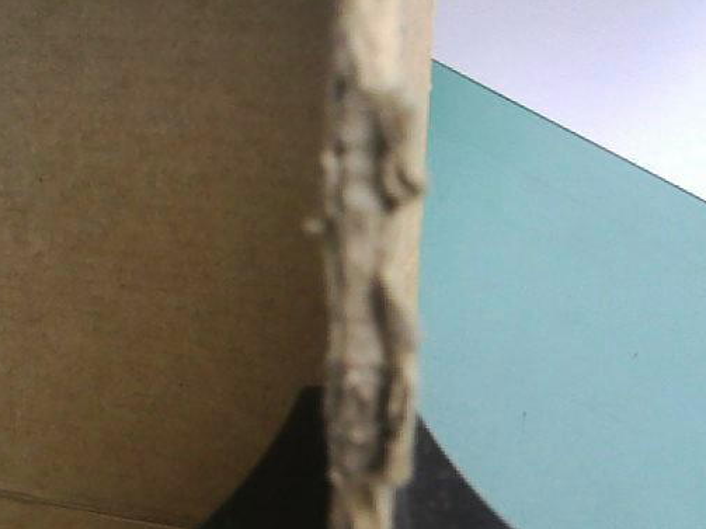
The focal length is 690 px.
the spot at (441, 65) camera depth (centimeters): 56.1
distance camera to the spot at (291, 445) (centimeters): 9.6
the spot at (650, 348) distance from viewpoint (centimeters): 47.4
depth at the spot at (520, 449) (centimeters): 43.7
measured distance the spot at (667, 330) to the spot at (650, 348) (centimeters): 2.0
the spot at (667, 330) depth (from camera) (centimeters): 48.1
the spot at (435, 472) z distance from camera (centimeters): 9.2
